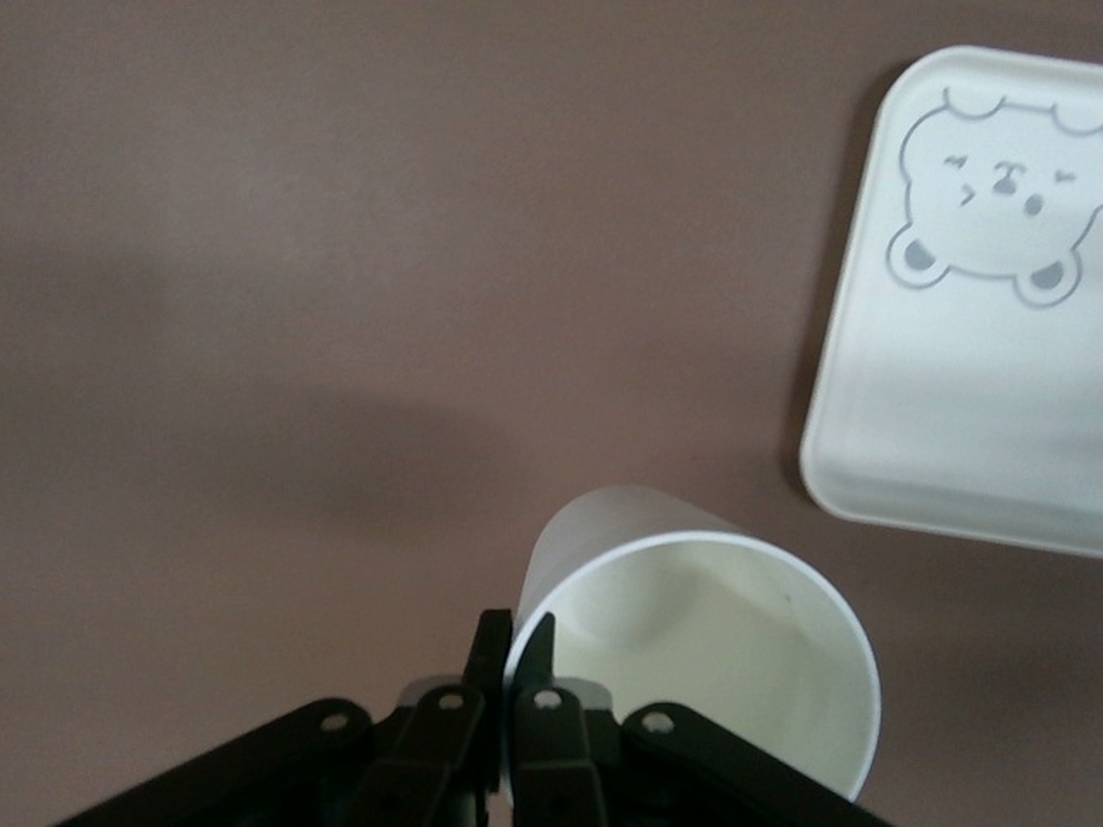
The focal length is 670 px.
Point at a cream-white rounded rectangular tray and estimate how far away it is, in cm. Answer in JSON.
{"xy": [955, 417], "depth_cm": 33.3}
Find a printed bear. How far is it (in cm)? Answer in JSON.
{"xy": [1005, 181], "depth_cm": 31.0}
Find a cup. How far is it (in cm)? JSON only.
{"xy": [676, 607], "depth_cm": 21.0}
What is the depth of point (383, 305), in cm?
33.6
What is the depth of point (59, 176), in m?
0.329
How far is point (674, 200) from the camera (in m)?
0.320
